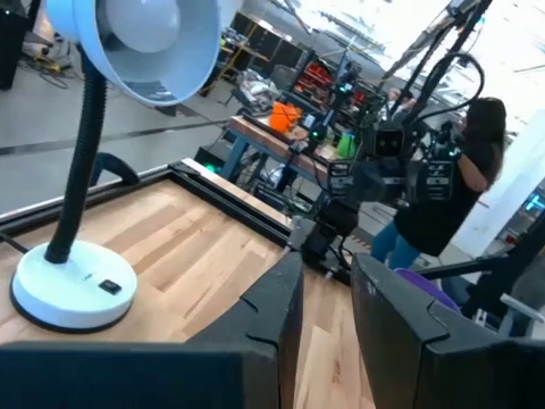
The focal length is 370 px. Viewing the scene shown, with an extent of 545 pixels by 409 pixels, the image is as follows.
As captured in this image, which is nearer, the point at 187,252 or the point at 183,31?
the point at 183,31

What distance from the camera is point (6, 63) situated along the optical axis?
9.757 ft

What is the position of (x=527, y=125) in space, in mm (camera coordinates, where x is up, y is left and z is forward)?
(1018, -3285, 4502)

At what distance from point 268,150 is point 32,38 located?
3.36 metres

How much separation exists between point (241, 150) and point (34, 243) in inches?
60.08

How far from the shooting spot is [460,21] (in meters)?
2.20

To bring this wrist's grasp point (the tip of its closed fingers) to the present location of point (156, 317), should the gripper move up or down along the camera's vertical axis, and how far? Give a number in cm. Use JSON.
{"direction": "down", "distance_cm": 12.3}

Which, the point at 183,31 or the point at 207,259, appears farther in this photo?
the point at 207,259

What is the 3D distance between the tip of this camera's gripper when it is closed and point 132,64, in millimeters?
321

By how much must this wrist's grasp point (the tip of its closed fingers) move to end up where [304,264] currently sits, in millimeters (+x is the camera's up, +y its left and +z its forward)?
(-112, -55, 701)

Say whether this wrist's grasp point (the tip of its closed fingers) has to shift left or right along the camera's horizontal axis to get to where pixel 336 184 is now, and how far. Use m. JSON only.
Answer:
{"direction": "right", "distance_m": 0.082}

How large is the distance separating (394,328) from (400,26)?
534.1 centimetres

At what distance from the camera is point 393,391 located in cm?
7.0

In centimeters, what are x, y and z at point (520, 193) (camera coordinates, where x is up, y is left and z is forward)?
(14.0, -321.4, 452.9)

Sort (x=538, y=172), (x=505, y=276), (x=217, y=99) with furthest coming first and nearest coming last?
(x=217, y=99), (x=538, y=172), (x=505, y=276)

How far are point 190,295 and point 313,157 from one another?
1553 millimetres

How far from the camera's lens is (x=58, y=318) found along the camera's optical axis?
38.8 cm

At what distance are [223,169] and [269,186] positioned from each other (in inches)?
44.11

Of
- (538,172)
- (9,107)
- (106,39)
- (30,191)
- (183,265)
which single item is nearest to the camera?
(106,39)

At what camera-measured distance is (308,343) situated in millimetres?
567

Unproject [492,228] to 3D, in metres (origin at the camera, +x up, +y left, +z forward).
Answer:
(-0.326, -2.932, 4.696)

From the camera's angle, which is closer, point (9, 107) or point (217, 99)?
point (9, 107)

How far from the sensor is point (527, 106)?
464.6 centimetres

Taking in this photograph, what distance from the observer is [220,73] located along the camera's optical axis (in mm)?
5164

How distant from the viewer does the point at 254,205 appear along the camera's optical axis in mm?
950

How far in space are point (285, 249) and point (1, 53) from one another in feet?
10.61

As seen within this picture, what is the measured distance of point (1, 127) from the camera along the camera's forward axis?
99.26 inches
